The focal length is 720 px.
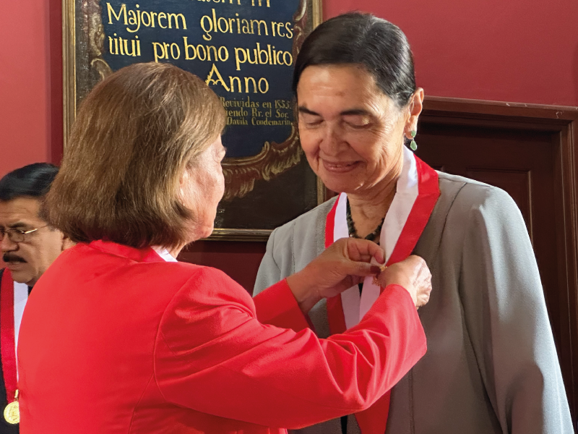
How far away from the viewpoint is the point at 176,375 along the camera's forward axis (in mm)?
1016

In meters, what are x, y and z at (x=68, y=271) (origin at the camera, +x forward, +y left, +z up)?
(1.17, 0.35, -0.09)

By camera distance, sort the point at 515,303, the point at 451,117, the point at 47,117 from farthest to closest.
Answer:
the point at 451,117 > the point at 47,117 > the point at 515,303

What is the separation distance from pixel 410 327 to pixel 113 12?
2022 millimetres

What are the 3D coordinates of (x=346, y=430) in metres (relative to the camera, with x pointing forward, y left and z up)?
(1.59, -0.13, -0.47)

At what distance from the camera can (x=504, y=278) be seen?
145 centimetres

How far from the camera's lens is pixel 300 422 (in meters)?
1.10

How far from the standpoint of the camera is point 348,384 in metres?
1.09

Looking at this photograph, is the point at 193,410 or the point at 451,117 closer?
the point at 193,410

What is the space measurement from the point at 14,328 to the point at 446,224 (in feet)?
5.13

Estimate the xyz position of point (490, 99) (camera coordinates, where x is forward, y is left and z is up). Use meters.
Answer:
(3.30, -0.92, 0.54)

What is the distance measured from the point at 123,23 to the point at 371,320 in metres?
1.99

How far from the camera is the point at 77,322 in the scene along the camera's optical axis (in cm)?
108

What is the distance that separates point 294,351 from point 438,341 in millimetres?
498

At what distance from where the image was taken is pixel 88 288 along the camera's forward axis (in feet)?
3.62

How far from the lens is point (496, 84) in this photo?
130 inches

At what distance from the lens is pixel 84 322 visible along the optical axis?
3.50 ft

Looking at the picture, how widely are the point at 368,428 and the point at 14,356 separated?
1370mm

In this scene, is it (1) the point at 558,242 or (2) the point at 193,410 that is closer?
(2) the point at 193,410

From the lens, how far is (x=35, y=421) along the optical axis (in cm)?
115

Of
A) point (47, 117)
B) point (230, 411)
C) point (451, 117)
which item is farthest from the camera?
point (451, 117)

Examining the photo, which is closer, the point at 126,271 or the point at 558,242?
the point at 126,271

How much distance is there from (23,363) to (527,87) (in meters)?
2.80
